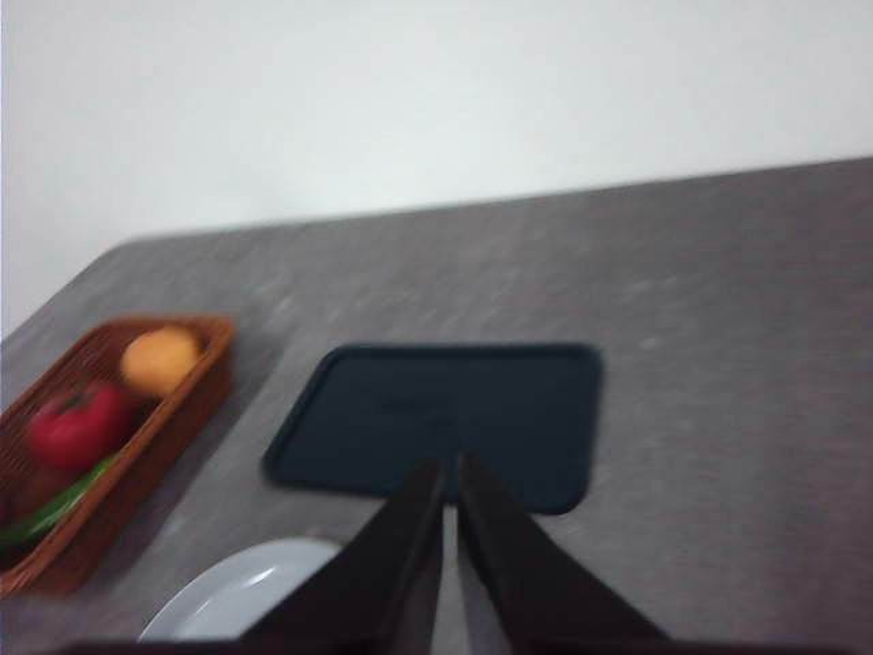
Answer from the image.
(1) How far should I advance the hand so its fingertips are level with the dark tray near column 452, row 410?
1. 162 mm 2. 78 mm 3. 37 mm 4. 340 mm
Solution: 4.
